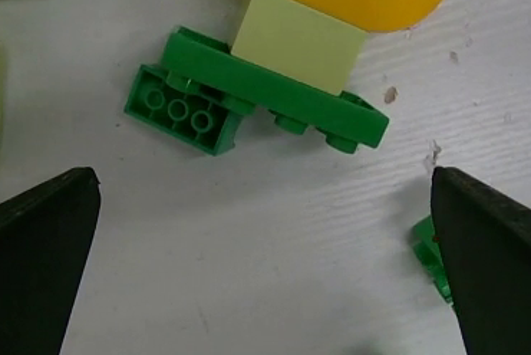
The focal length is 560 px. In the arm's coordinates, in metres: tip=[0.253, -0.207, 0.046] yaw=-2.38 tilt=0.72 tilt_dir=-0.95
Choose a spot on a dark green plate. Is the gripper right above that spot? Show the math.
Dark green plate: pixel (250, 104)
Spot straight below the gripper: (251, 149)
Gap right in the image ≈ -0.002 m
Gap up in the image ≈ 0.020 m
Image right, in the arm's axes = (cos(yaw), sin(yaw)) = (cos(-2.38), sin(-2.38)) = (-0.724, -0.690)
Image up, in the arm's axes = (-sin(yaw), cos(yaw)) = (0.690, -0.724)
Move = gap right × image right + gap up × image up = -0.002 × (-0.724, -0.690) + 0.020 × (0.690, -0.724) = (0.015, -0.013) m
New position = tip + move = (0.253, -0.207) + (0.015, -0.013) = (0.268, -0.220) m
Length of the move = √(0.015² + (-0.013)²) = 0.01985 m
Lined up (within 0.02 m)? 0.01985 < 0.02, so yes
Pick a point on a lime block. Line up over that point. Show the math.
Lime block: pixel (300, 39)
Spot straight below the gripper: (251, 149)
Gap right in the image ≈ 0.011 m
Gap up in the image ≈ 0.036 m
Image right, in the arm's axes = (cos(yaw), sin(yaw)) = (cos(-2.38), sin(-2.38)) = (-0.724, -0.690)
Image up, in the arm's axes = (-sin(yaw), cos(yaw)) = (0.690, -0.724)
Move = gap right × image right + gap up × image up = 0.011 × (-0.724, -0.690) + 0.036 × (0.690, -0.724) = (0.017, -0.034) m
New position = tip + move = (0.253, -0.207) + (0.017, -0.034) = (0.270, -0.241) m
Length of the move = √(0.017² + (-0.034)²) = 0.038 m
Lined up before the move (within 0.02 m)? 0.038 ≥ 0.02, so no
